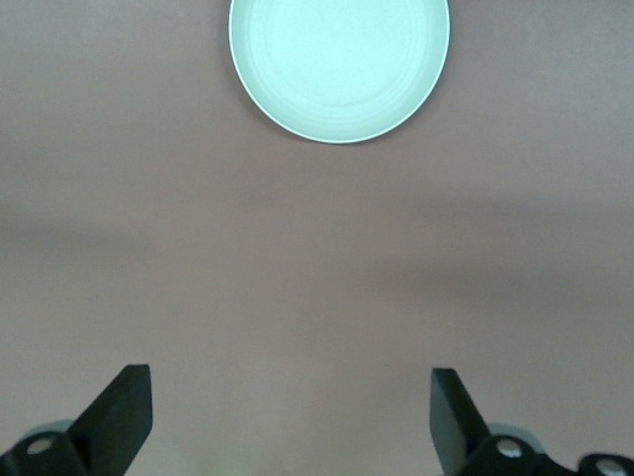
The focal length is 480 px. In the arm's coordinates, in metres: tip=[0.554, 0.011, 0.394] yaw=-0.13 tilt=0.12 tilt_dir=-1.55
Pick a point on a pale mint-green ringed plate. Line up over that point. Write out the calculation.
Pale mint-green ringed plate: pixel (339, 20)
Spot straight below the gripper: (307, 178)
Gap right in the picture ≈ 0.036 m
Gap up in the picture ≈ 0.170 m
Picture right, in the arm's axes = (cos(yaw), sin(yaw)) = (cos(-0.13), sin(-0.13)) = (0.992, -0.130)
Picture up, in the arm's axes = (-sin(yaw), cos(yaw)) = (0.130, 0.992)
Move = gap right × picture right + gap up × picture up = 0.036 × (0.992, -0.130) + 0.170 × (0.130, 0.992) = (0.058, 0.164) m
Target = tip + move = (0.554, 0.011) + (0.058, 0.164) = (0.612, 0.175) m
Length of the move = √(0.058² + 0.164²) = 0.174 m
Lined up before moving (within 0.02 m)? 0.174 ≥ 0.02, so no
